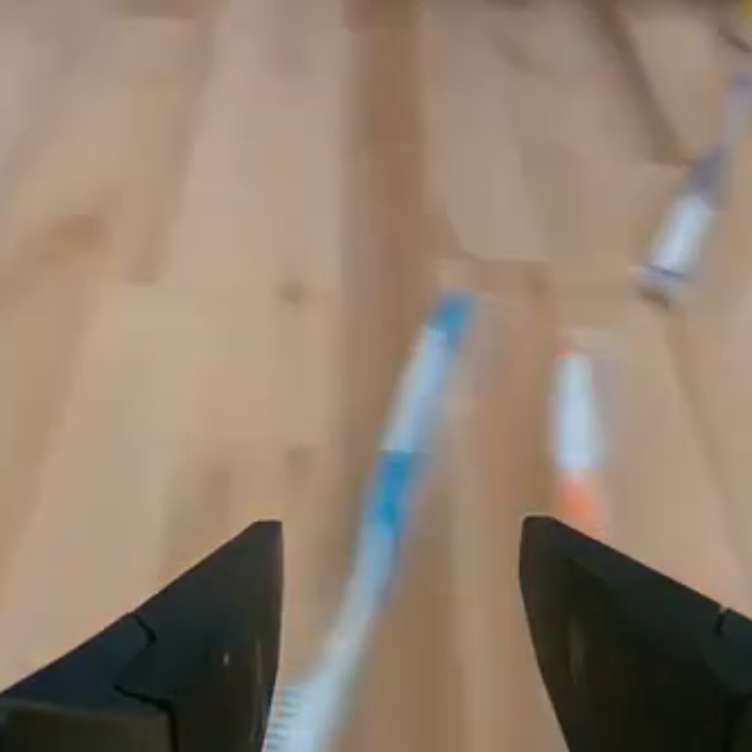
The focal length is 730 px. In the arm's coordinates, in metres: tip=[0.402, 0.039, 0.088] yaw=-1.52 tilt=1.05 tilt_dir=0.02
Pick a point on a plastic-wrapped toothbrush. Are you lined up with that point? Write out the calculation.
Plastic-wrapped toothbrush: at (310, 707)
Where the gripper would land if lowered vertically: (366, 736)
Gap right in the picture ≈ -0.015 m
Gap up in the picture ≈ 0.003 m
Picture right, in the arm's axes = (cos(yaw), sin(yaw)) = (cos(-1.52), sin(-1.52)) = (0.051, -0.999)
Picture up, in the arm's axes = (-sin(yaw), cos(yaw)) = (0.999, 0.051)
Move = gap right × picture right + gap up × picture up = -0.015 × (0.051, -0.999) + 0.003 × (0.999, 0.051) = (0.002, 0.015) m
Target = tip + move = (0.402, 0.039) + (0.002, 0.015) = (0.404, 0.054) m
Distance to move = √(0.002² + 0.015²) = 0.015 m
Lined up (within 0.02 m)? 0.015 < 0.02, so yes
